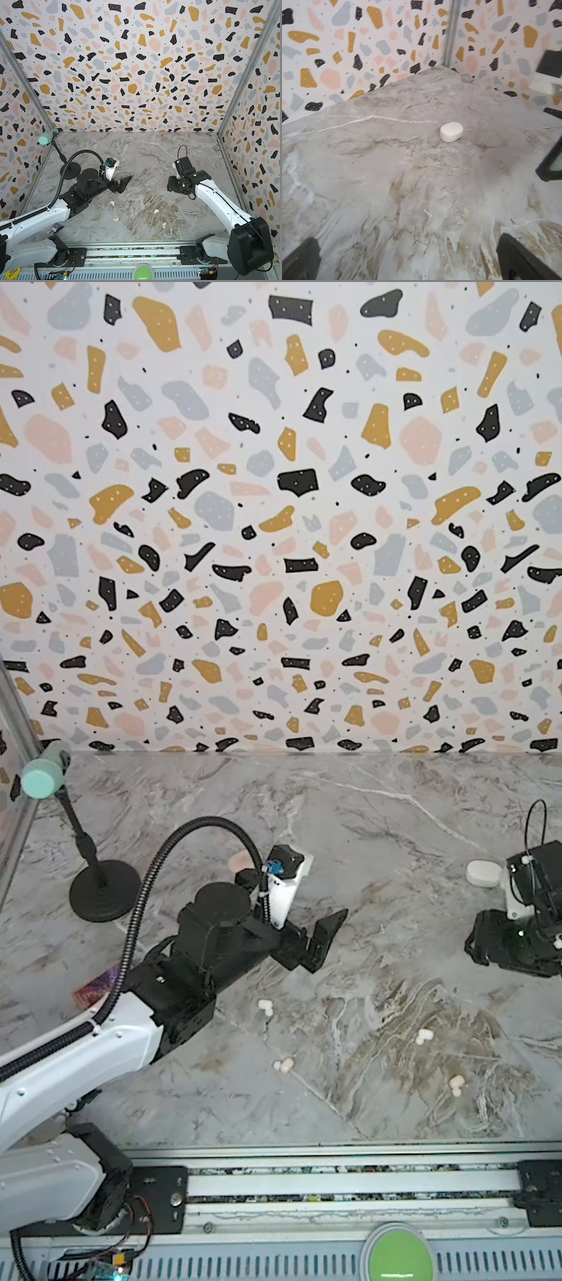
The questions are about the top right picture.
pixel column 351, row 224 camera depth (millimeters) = 286
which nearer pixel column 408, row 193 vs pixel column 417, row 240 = pixel column 417, row 240
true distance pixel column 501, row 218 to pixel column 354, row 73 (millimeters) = 522
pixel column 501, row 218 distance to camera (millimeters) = 322
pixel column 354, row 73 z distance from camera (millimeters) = 547
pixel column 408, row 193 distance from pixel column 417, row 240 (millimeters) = 80
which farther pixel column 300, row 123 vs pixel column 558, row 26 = pixel column 558, row 26
